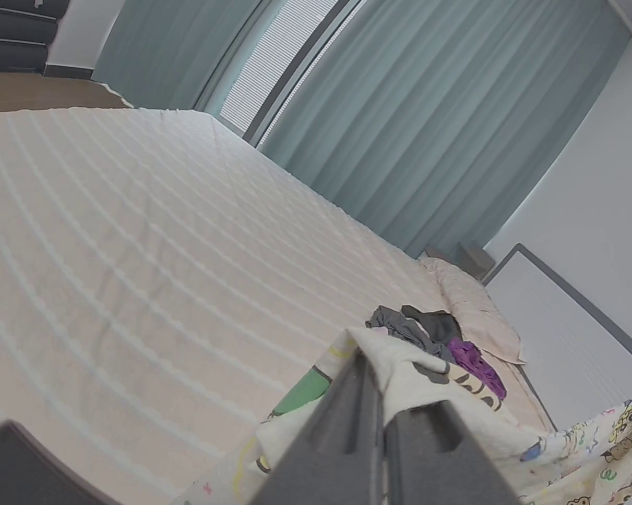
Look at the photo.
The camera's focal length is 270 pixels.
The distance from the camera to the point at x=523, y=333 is 104.3 centimeters.
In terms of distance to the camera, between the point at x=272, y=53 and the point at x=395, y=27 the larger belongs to the point at x=272, y=53.
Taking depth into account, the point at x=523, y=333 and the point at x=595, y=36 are 217.6 centimeters apart.
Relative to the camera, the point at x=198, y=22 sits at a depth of 139.3 centimeters.
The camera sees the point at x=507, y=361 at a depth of 98.3 centimeters.
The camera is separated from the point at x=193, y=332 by 46.7 centimeters.
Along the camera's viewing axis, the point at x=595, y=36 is 84.3 centimeters out.
